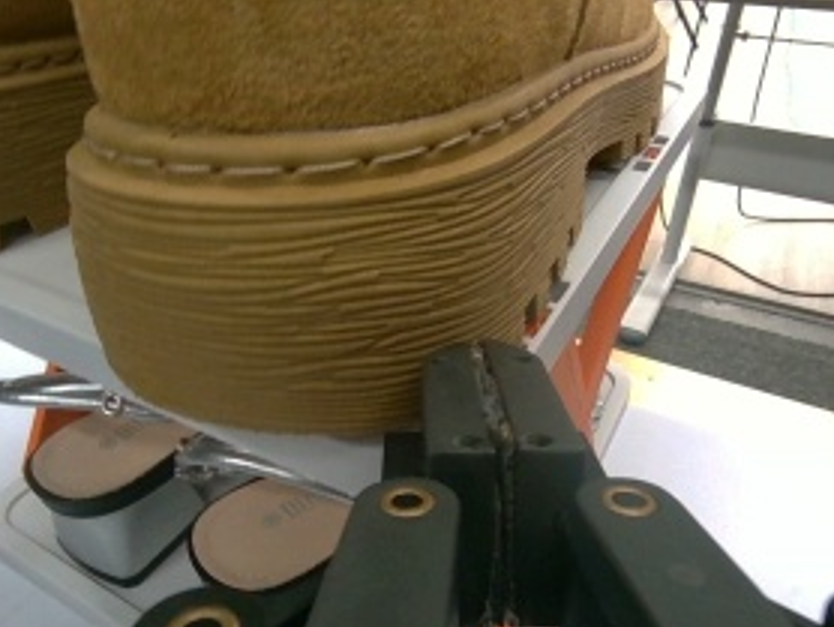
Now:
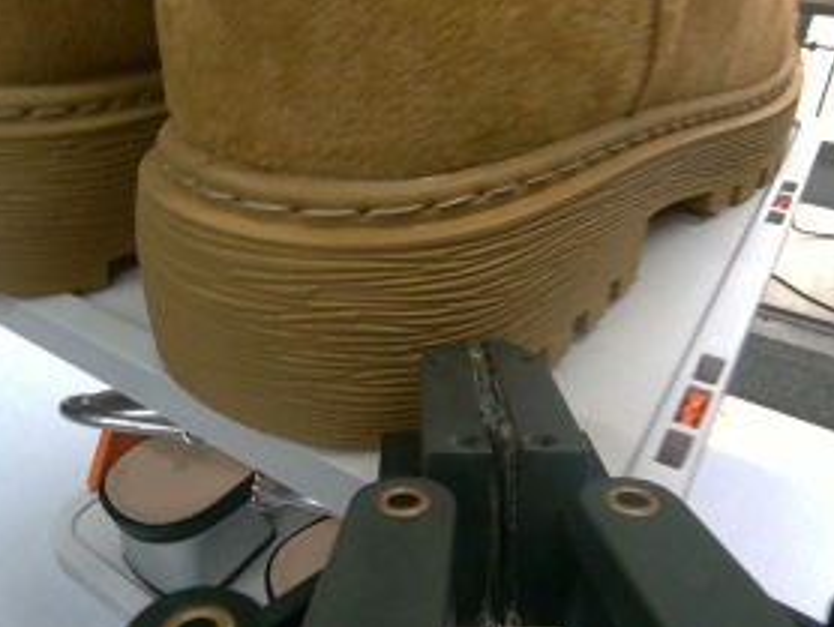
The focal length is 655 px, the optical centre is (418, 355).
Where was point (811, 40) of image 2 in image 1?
[743, 30]
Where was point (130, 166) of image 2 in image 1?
[14, 133]
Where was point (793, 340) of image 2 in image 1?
[744, 321]
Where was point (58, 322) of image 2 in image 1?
out of view
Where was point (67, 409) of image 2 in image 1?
out of view
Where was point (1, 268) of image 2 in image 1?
out of view
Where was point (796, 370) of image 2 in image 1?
[748, 349]
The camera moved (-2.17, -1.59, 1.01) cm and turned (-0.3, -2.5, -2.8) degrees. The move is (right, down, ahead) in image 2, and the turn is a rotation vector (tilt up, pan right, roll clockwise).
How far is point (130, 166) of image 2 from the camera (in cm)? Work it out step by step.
Match in image 1: (14, 133)
Lens distortion: small
Corrected for the turn = (14, 133) rotated by (0.3, 2.5, 2.8) degrees = (63, 116)
Parallax in x = 63 - 130 = -67 px
Pixels from centre = 63 - 418 = -355 px
Depth = (focal length * move right - pixels from centre * move ahead) / parallax = (655 * (-2.17) - (-355) * 1.01) / (-67) = (-1421.35 - (-358.55)) / (-67) = -1062.8 / (-67) = 15.9 cm
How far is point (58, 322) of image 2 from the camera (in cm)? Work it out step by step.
Match in image 1: out of view, so can't triangulate
Estimated depth ~ 14.8 cm
